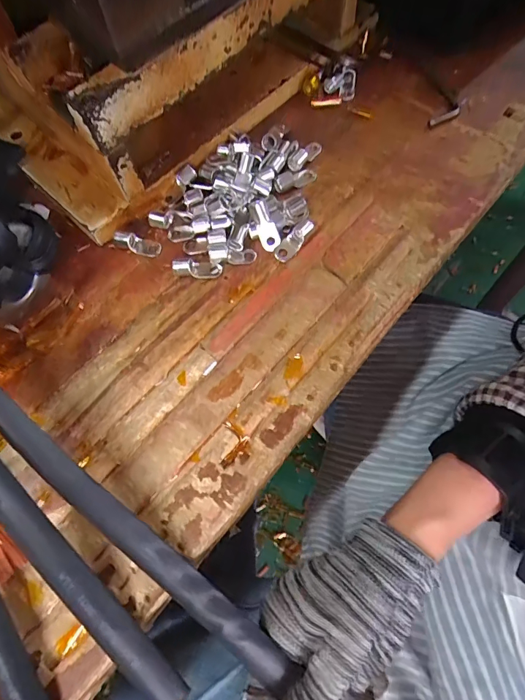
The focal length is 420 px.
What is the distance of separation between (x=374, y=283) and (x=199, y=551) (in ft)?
0.608

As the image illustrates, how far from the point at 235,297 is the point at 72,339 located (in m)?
0.108

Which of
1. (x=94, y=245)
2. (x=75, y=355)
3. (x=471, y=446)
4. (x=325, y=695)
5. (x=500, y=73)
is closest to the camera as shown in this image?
(x=325, y=695)

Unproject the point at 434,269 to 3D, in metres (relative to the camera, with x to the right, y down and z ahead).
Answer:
(0.110, -0.051, 0.266)

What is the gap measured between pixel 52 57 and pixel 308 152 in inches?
6.98

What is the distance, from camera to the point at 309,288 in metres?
0.265

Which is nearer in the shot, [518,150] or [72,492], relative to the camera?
[72,492]

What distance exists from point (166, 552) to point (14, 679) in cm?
8.0

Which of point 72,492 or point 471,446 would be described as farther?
point 471,446

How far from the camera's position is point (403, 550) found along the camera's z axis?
21.0 centimetres

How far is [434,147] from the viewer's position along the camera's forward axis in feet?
0.987

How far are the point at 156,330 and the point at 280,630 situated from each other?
0.591 feet

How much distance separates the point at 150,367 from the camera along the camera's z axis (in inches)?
10.04

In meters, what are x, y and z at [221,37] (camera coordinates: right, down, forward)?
(-0.025, -0.196, 0.260)

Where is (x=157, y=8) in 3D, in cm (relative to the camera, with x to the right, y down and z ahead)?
(-5.7, -18.5, 22.6)

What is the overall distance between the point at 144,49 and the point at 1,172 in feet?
0.519

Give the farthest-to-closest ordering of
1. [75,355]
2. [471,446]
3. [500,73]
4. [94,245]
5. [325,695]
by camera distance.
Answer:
[500,73] → [94,245] → [75,355] → [471,446] → [325,695]

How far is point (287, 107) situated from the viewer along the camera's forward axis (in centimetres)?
31.8

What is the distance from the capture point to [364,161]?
303 mm

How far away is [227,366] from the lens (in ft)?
0.820

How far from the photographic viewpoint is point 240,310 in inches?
10.43

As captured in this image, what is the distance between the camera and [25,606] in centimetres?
20.7
